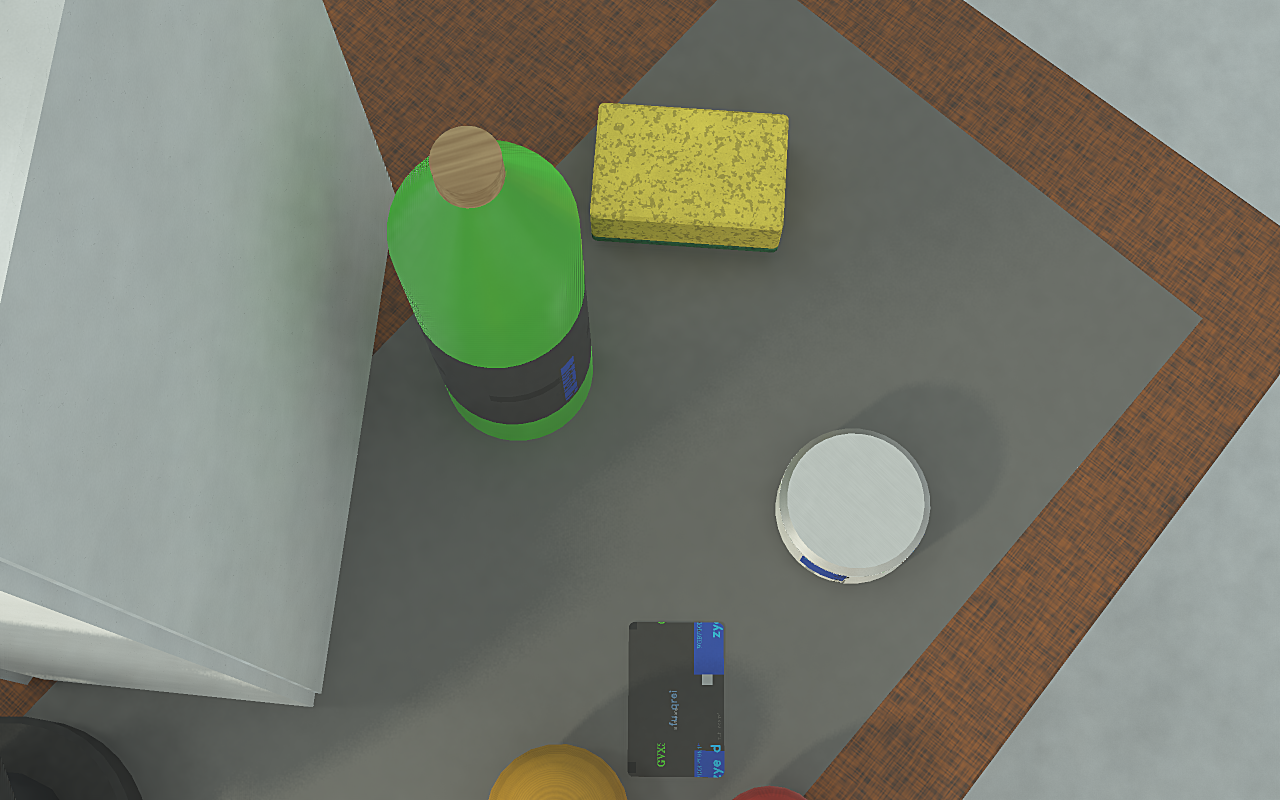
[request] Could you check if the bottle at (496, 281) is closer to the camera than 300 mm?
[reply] no
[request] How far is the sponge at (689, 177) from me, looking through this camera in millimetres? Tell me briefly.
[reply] Estimated at 947 mm.
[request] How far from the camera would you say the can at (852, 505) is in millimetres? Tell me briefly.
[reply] Roughly 903 mm from the viewpoint.
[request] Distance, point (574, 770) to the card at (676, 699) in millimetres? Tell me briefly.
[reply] Approximately 93 mm.
